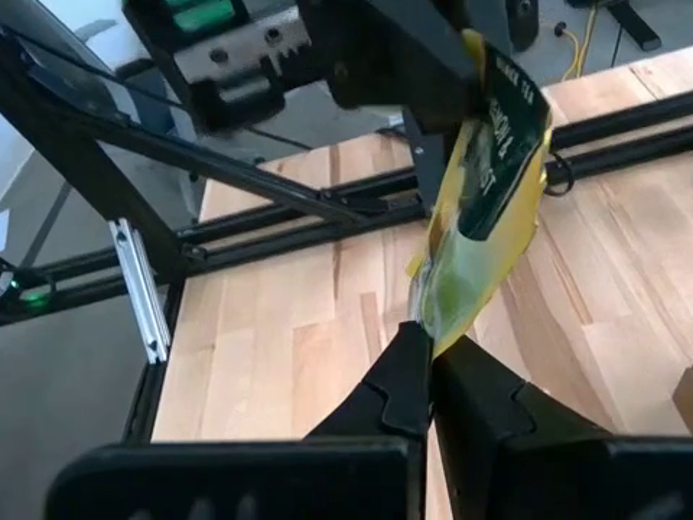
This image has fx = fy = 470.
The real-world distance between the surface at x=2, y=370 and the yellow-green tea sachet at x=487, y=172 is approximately 228.5 cm.
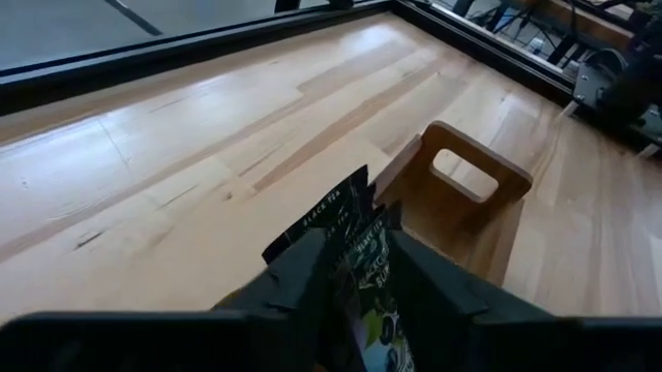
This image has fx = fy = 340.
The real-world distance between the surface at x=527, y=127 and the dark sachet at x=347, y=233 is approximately 36.6 cm.
